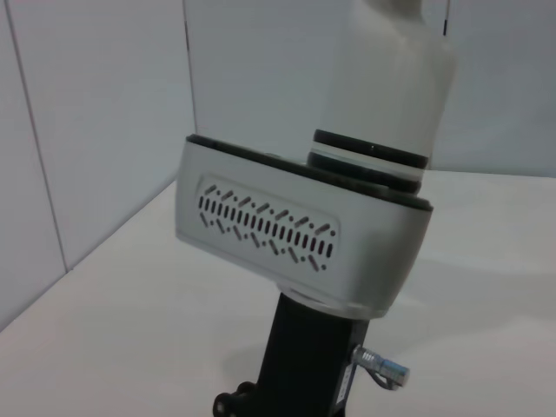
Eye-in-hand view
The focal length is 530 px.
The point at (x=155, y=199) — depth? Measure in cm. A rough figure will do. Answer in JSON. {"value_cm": 78}
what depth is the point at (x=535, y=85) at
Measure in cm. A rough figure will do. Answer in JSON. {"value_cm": 77}
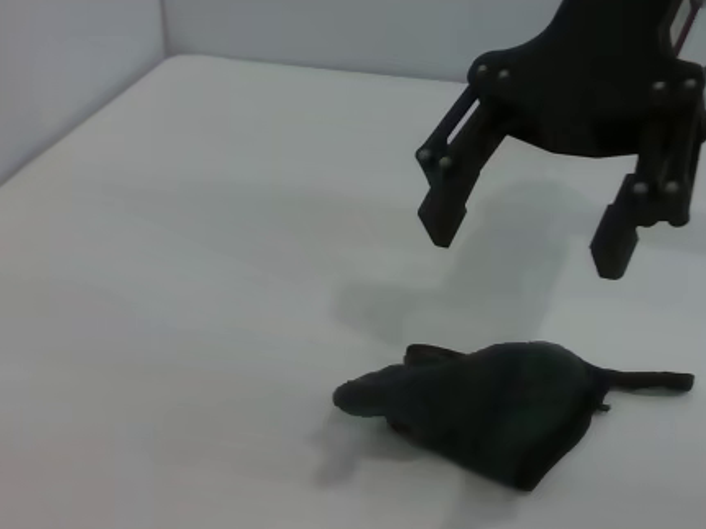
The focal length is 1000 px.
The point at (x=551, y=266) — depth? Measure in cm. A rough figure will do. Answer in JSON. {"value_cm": 63}
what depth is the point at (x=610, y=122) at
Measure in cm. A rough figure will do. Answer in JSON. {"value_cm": 41}
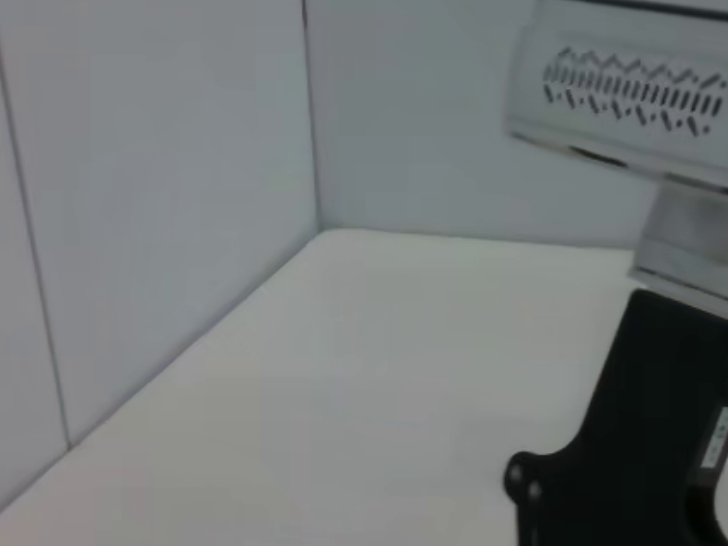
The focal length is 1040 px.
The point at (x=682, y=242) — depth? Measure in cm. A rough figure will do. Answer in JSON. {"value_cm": 33}
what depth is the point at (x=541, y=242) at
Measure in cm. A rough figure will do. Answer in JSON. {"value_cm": 91}
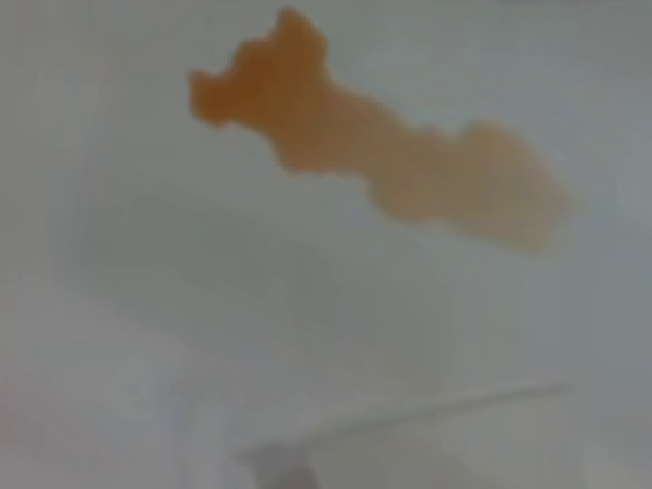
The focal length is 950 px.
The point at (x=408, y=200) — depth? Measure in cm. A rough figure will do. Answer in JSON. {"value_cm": 31}
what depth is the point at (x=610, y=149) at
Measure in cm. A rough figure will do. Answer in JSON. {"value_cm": 34}
